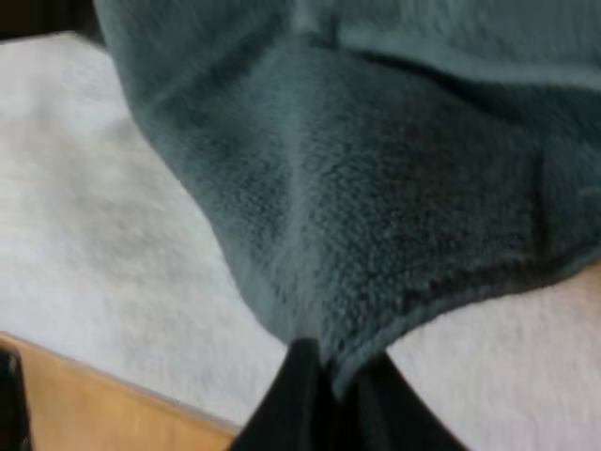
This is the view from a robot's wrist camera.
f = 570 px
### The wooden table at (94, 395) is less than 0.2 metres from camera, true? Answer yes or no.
No.

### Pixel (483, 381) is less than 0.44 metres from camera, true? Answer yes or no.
Yes.

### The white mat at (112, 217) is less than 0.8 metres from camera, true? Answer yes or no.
Yes.

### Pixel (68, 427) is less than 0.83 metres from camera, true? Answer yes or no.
Yes.

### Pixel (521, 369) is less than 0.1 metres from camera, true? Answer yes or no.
No.

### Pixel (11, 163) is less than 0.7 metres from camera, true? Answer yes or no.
Yes.

